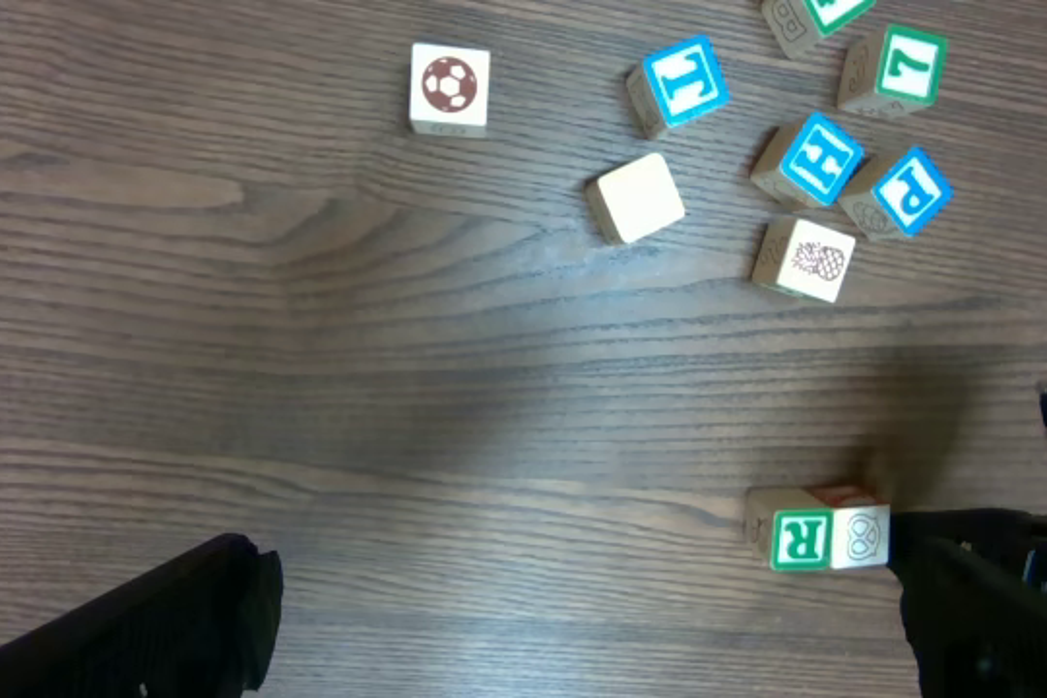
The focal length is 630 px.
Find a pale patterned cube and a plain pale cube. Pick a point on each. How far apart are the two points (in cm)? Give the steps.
Pale patterned cube: at (446, 68), depth ≈ 24.7 cm
Plain pale cube: at (633, 194), depth ≈ 26.3 cm
Offset in the image plane ≈ 8.8 cm
Depth offset = 26.3 - 24.7 = 1.6 cm
Distance = √(offset in the image plane² + depth offset²) = √(8.8² + 1.6²) = 8.9 cm
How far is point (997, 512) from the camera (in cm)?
25.6
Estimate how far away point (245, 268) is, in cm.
27.6
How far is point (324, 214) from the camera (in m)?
0.277
